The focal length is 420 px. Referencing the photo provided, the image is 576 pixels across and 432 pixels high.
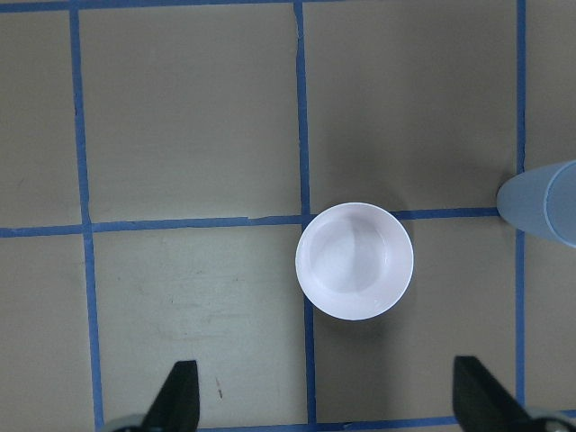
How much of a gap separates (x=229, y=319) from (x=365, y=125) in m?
0.264

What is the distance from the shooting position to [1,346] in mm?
464

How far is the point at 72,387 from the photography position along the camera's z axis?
18.46 inches

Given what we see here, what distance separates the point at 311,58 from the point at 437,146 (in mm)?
169

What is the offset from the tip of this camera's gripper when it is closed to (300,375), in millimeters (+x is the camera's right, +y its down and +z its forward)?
(-1, 122, 313)

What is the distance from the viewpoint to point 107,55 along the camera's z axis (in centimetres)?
44.9

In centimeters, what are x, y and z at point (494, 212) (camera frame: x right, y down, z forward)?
(22.9, -0.5, 46.8)

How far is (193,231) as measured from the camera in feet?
1.514

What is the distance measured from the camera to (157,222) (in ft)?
1.511

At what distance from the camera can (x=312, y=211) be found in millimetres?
463

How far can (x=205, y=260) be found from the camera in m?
0.464

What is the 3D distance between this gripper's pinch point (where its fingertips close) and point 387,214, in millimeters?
289

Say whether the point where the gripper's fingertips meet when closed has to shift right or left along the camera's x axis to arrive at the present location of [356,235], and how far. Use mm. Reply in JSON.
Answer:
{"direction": "right", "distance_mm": 61}

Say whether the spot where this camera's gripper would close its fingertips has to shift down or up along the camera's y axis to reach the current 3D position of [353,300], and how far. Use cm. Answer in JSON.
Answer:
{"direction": "down", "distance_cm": 3.3}

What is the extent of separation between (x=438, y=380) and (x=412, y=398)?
36 millimetres

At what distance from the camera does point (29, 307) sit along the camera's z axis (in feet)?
1.517

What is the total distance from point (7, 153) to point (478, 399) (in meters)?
0.505

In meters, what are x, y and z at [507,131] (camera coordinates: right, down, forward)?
(0.240, -0.095, 0.462)

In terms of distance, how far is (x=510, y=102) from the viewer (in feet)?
1.511

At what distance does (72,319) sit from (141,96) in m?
0.259

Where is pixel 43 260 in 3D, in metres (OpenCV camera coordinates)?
(-0.272, 0.047, 0.460)

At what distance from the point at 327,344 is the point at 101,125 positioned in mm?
347
